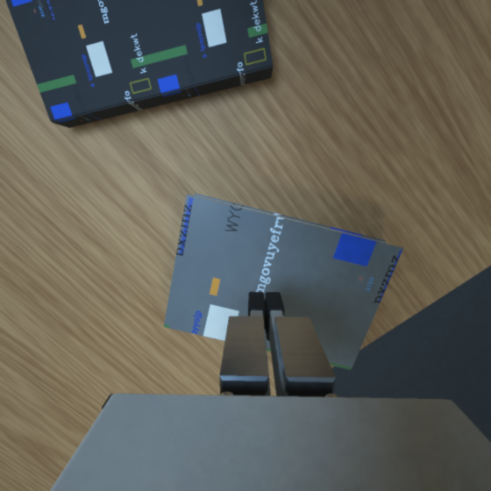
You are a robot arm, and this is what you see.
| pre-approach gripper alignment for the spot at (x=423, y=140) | right by 0.137m / up by 0.114m |
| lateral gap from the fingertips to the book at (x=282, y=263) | right by 0.018m |
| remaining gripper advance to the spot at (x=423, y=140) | 0.078m |
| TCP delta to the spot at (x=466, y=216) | right by 0.187m / up by 0.050m / forward by 0.076m |
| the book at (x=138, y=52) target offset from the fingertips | left by 0.093m / up by 0.172m / forward by 0.062m |
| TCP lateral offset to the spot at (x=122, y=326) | left by 0.147m |
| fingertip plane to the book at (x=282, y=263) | 0.049m |
